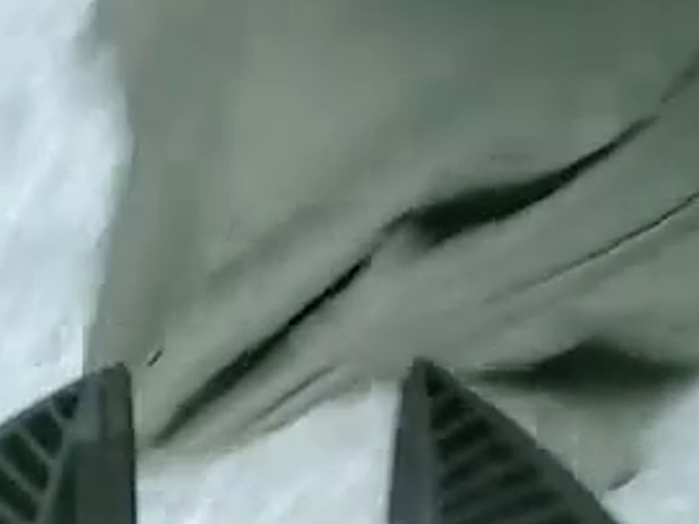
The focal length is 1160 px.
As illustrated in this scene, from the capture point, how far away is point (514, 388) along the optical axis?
0.245 m

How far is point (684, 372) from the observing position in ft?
0.837

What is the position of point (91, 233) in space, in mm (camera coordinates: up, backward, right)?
(6, -264, -59)

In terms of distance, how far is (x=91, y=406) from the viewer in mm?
124

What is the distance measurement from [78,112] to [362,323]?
0.267ft

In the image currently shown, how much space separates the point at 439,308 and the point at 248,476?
6.8cm

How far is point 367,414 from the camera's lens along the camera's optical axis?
0.838 feet

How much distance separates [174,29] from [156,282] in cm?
5.4

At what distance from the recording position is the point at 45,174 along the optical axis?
10.35 inches

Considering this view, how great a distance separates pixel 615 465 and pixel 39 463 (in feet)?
0.556

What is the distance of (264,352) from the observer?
0.809ft

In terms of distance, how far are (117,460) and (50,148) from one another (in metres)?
0.154

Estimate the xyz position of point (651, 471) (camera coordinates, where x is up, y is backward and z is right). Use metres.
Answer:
(-0.044, -0.262, 0.063)

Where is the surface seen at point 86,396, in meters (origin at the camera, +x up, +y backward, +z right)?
(-0.015, -0.125, -0.029)

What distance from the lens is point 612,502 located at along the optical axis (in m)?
0.264

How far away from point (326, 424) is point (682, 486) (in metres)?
0.076

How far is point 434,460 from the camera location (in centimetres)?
11.6

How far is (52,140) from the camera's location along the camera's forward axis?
0.856 ft
